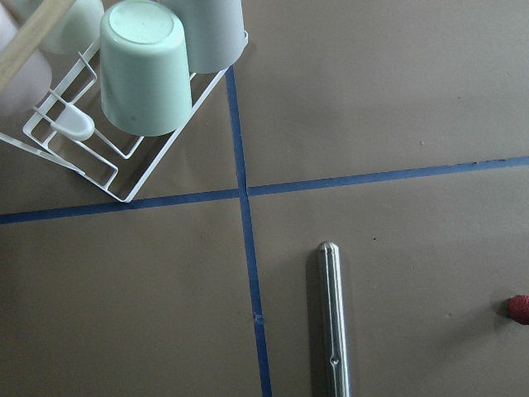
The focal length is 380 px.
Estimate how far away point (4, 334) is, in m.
0.39
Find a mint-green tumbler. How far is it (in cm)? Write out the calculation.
Location: (145, 90)
Edge pixels: (101, 69), (188, 67)
Span in pixels = √((188 - 101)² + (69 - 67)²) = 87 px
True span ≈ 6.3 cm
Depth = focal length × true span / span in pixels = 380 × 6.3 / 87 = 27.5 cm
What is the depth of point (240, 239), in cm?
40.9
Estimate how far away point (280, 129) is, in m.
0.42
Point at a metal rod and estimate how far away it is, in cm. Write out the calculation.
Location: (336, 359)
Edge pixels: (324, 320), (344, 318)
Span in pixels = √((344 - 324)² + (320 - 318)²) = 20 px
True span ≈ 2.0 cm
Depth = focal length × true span / span in pixels = 380 × 2.0 / 20 = 38.0 cm
